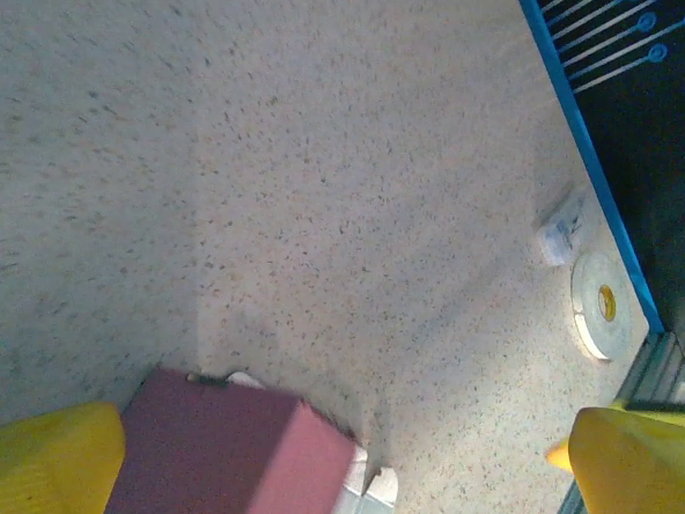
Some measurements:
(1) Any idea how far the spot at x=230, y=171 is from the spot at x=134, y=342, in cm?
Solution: roughly 11.1 cm
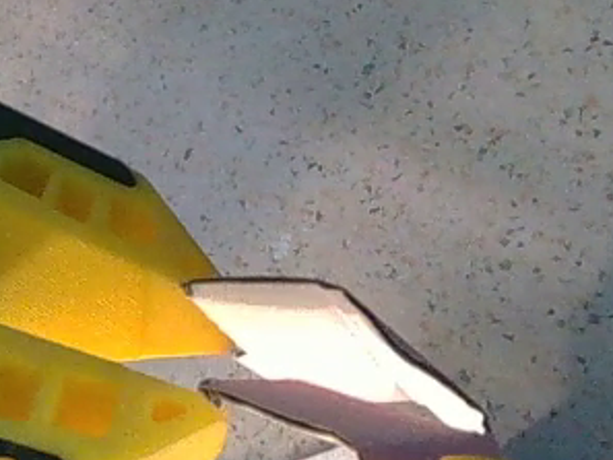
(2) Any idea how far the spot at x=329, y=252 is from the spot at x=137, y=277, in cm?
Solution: roughly 13.3 cm
